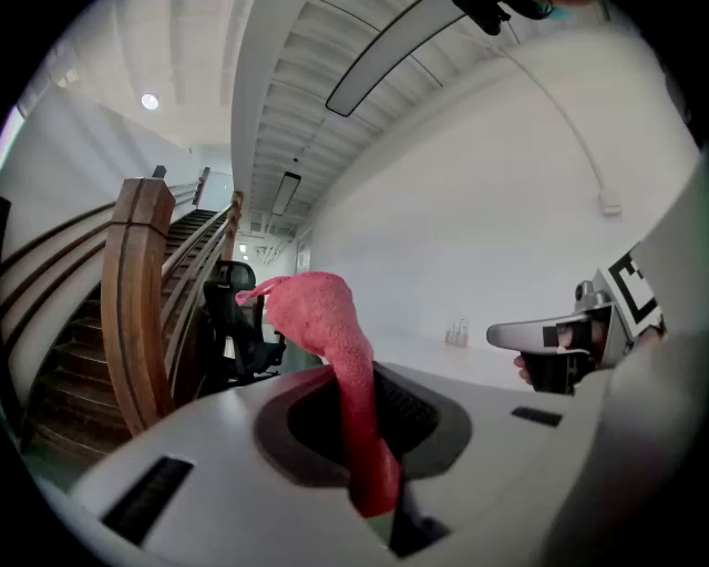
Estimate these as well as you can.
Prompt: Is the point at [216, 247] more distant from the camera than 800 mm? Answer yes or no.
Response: Yes

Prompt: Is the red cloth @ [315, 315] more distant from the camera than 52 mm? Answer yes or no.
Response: Yes

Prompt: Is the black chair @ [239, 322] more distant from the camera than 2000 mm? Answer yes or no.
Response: No

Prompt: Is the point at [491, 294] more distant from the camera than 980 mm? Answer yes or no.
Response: No

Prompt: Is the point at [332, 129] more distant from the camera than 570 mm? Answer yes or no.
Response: Yes

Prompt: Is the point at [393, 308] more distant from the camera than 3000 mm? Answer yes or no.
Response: No

